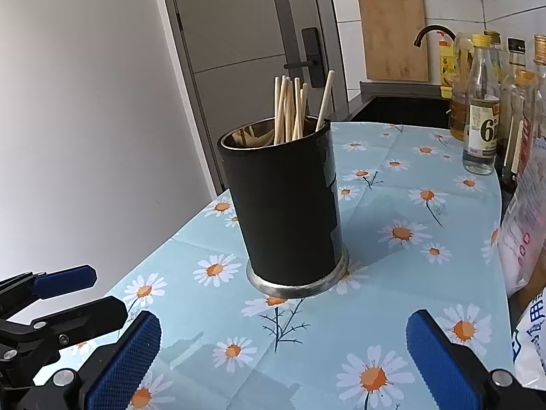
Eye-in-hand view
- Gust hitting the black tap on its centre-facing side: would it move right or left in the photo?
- right
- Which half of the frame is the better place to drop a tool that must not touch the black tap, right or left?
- left
